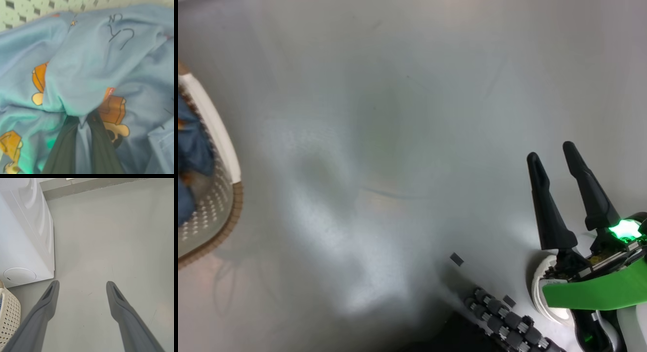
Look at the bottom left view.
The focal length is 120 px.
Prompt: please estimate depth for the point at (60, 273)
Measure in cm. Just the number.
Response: 47

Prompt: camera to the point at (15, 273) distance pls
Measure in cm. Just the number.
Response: 38

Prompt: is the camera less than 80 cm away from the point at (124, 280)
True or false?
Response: true

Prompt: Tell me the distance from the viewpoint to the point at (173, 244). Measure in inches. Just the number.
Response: 19

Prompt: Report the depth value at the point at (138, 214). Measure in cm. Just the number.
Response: 63

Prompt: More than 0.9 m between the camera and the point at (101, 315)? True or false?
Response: false

